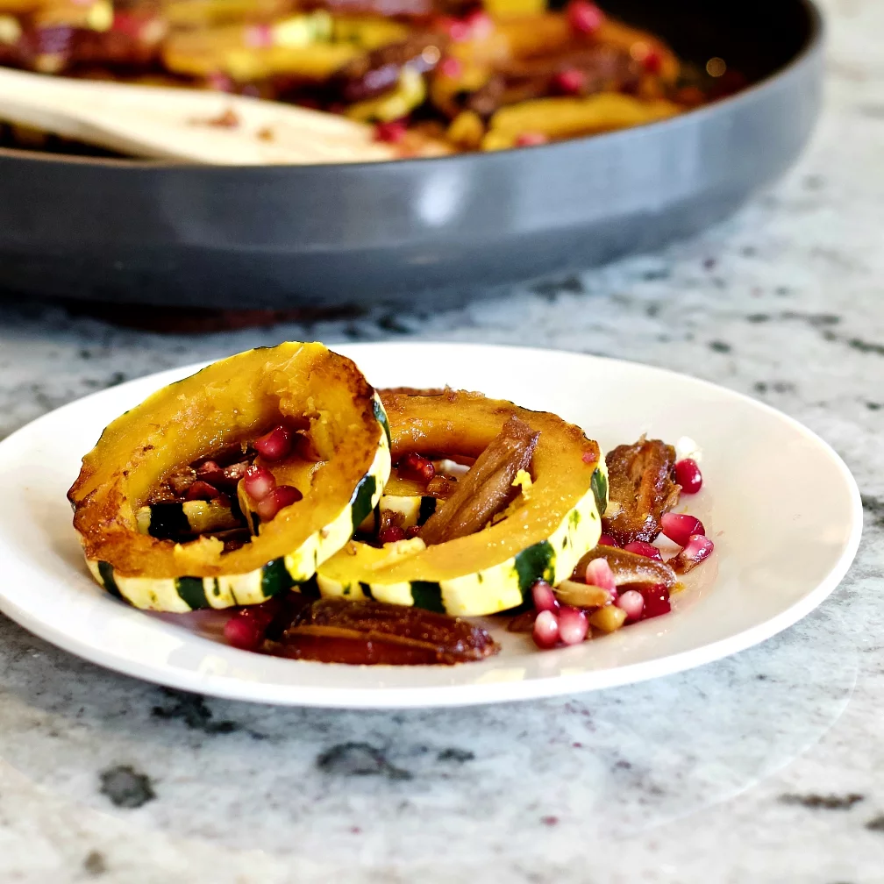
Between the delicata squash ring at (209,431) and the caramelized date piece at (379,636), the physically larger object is the delicata squash ring.
